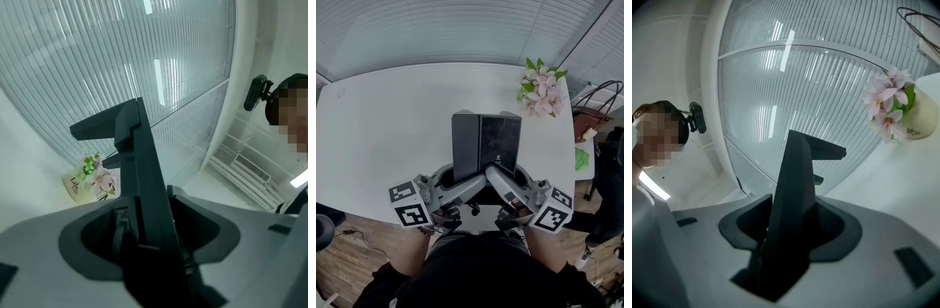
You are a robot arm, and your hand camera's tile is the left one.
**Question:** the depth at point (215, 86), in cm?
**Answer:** Estimated at 87.6 centimetres.

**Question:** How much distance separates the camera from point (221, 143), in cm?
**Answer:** Around 274.2 centimetres.

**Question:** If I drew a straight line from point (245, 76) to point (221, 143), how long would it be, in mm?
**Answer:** approx 1754 millimetres

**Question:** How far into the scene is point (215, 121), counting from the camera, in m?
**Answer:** Maybe 1.477 metres.

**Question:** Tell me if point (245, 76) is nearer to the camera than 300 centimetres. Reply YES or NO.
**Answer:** YES

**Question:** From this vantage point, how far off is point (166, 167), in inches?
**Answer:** About 47.9 inches.

